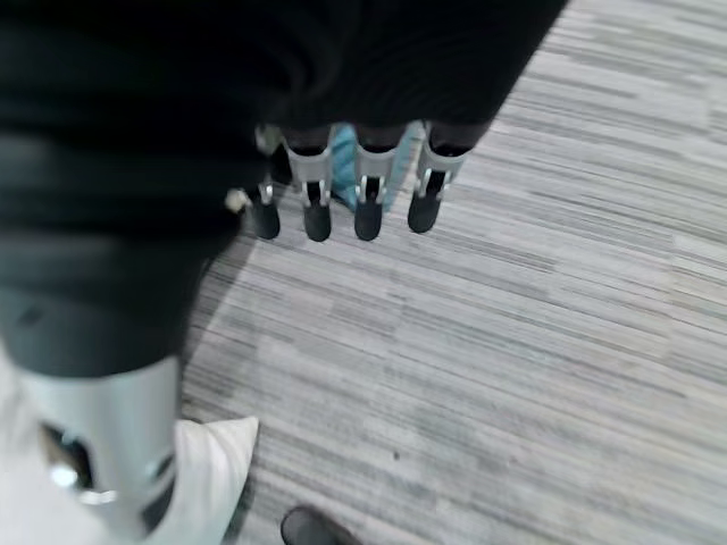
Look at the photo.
<question>The point at 317,441 — depth? Answer in a sentence.</question>
<answer>The depth is 0.547 m.</answer>
<question>quick q: the point at 226,94 farther from cam than the point at 287,330?</question>
<answer>no</answer>
<question>Depth reading at the point at 327,44? Tell me briefly.</question>
<answer>Around 0.060 m.</answer>
<question>Tell me the distance from the viewpoint to the point at 521,521. Answer in a sentence.</question>
<answer>The camera is 0.496 m from the point at 521,521.</answer>
<question>distance camera the point at 378,319
Tell me briefly.</question>
<answer>0.622 m or so.</answer>
<question>In this picture, how far from the camera is the point at 318,438? Tell me briefly.</question>
<answer>Estimated at 0.549 m.</answer>
<question>Estimate the true distance between the point at 287,330 and the point at 378,319. Tell me briefly.</question>
<answer>0.160 m or so.</answer>
